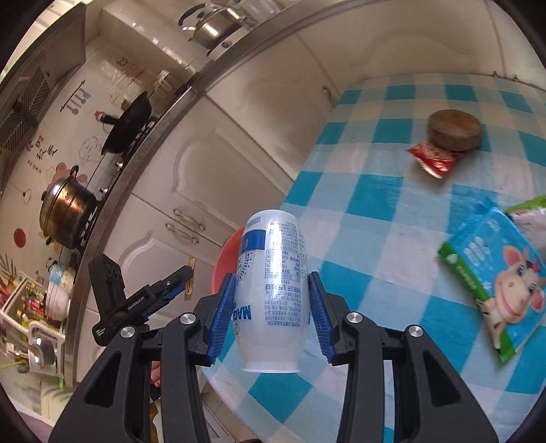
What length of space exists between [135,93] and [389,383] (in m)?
1.383

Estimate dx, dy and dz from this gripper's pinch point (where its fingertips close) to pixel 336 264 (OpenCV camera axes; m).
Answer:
(0.060, 0.001, 0.070)

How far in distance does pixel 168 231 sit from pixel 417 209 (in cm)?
65.5

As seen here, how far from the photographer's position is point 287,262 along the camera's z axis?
10.8 centimetres

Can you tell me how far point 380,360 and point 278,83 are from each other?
58.1 centimetres

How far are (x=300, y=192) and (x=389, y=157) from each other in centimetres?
12.8

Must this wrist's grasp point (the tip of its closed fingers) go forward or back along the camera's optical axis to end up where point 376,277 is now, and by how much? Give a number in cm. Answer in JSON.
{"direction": "forward", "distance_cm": 3.8}

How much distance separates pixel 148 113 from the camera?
66.2 centimetres

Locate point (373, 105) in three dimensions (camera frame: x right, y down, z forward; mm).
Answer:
(167, -202, 281)

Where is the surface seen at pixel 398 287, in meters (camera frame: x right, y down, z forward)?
(0.105, 0.052, 0.150)

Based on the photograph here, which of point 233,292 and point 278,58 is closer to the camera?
point 233,292

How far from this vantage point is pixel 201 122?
0.620m

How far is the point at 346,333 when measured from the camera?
7.0 centimetres

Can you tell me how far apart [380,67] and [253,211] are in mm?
671

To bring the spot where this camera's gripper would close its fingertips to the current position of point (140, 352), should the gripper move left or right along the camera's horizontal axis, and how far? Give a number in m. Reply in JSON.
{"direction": "left", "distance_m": 0.052}

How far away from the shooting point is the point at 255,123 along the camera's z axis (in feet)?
2.180

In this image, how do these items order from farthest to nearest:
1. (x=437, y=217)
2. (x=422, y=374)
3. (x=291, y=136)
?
(x=291, y=136) → (x=437, y=217) → (x=422, y=374)

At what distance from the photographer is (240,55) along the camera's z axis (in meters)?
0.378

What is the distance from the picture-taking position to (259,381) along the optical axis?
6.94 inches

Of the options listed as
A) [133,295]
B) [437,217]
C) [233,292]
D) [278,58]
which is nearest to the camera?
[233,292]

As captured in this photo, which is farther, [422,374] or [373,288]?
[373,288]

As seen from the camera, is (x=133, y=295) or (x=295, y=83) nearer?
(x=133, y=295)

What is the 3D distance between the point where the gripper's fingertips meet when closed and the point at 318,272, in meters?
0.090

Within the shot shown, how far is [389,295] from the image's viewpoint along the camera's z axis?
15.2 centimetres

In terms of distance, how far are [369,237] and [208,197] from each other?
0.606 metres

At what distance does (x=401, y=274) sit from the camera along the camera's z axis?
153 mm

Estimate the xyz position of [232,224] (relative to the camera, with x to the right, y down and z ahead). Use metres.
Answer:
(-0.156, -0.005, 0.779)
